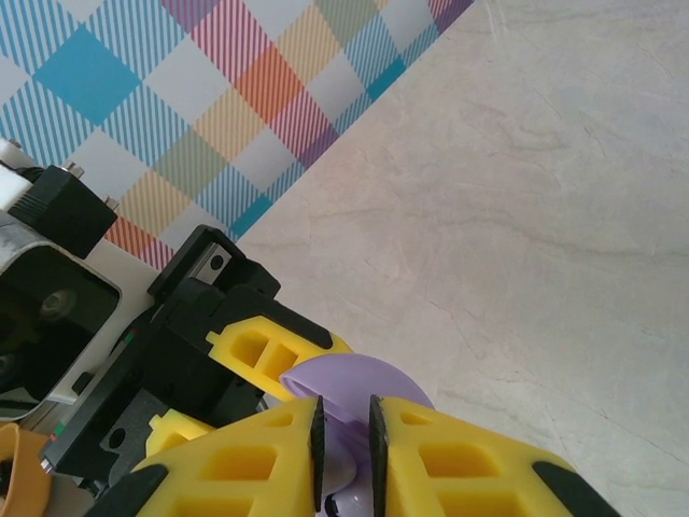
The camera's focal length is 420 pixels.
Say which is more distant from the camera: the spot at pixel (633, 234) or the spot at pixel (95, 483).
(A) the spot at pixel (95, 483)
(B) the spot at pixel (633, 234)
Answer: B
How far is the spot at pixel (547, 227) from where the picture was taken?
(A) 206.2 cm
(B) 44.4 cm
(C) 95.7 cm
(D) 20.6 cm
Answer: B
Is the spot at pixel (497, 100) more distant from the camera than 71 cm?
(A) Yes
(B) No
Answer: B
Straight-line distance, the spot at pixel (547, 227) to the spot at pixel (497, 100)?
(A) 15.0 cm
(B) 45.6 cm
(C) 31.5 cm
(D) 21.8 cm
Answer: D
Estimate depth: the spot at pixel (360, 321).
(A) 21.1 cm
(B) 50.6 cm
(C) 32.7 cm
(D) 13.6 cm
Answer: B
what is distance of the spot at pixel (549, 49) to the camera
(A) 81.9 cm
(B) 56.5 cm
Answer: B
